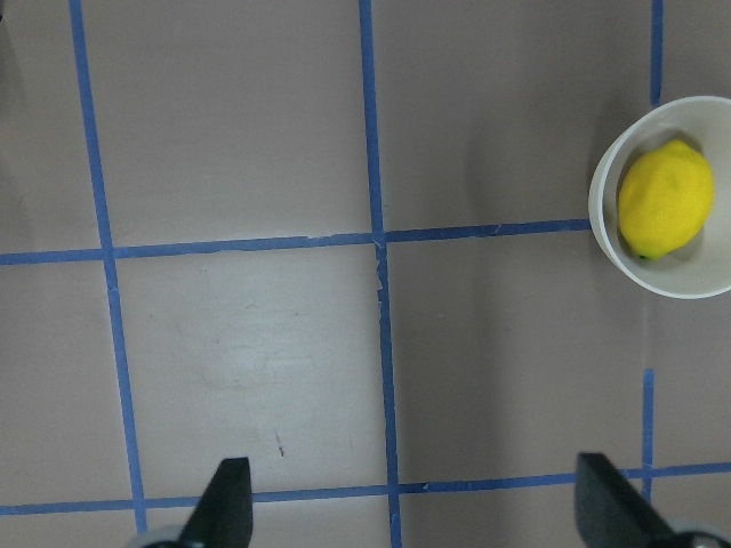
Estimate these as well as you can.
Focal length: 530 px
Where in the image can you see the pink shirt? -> I can't see the pink shirt here.
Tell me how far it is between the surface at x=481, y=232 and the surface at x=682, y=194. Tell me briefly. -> Close to 15.6 cm.
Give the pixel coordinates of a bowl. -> x=602, y=233
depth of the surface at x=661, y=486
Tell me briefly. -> The depth is 50.6 cm.
